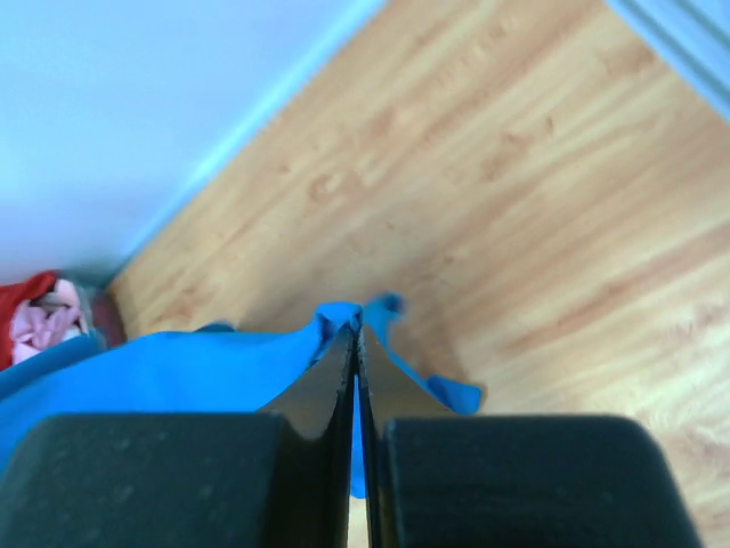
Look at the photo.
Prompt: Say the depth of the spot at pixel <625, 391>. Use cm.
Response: The camera is 37.8 centimeters from the spot at pixel <625, 391>.

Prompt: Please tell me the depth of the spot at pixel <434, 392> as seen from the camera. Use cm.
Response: 46.1 centimeters or so.

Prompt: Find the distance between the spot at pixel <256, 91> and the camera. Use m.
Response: Roughly 0.629 meters.

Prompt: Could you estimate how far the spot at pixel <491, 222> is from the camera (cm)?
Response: The spot at pixel <491, 222> sits about 45.7 centimeters away.

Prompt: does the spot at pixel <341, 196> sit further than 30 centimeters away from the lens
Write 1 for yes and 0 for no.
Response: 1

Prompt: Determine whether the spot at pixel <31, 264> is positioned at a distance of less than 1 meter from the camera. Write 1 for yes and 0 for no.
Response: 1

